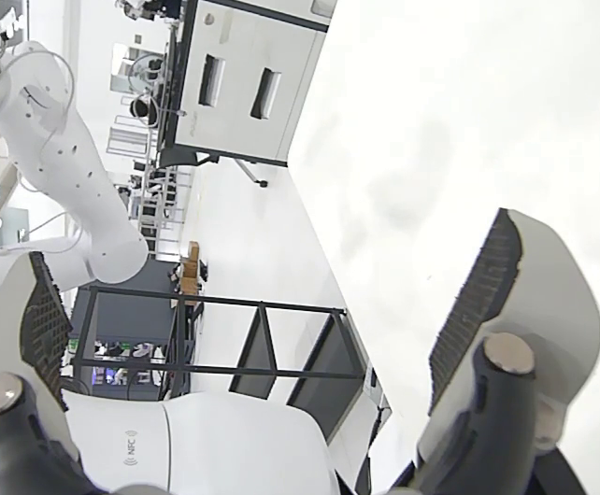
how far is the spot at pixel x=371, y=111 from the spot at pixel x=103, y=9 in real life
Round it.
Approx. 629 cm
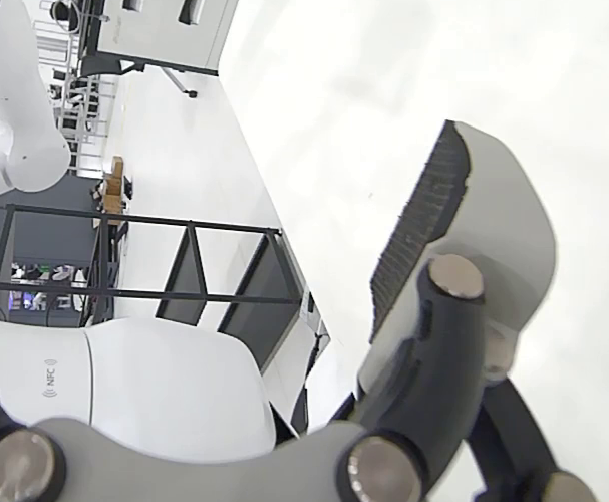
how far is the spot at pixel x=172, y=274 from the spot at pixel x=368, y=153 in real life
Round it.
Approx. 158 cm
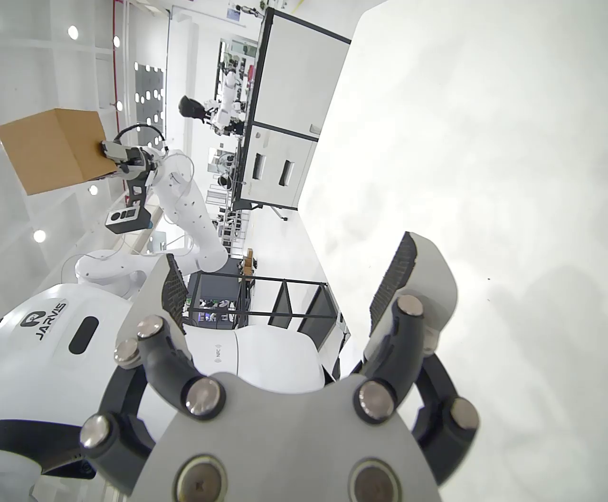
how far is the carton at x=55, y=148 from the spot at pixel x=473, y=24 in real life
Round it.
Approx. 53 cm
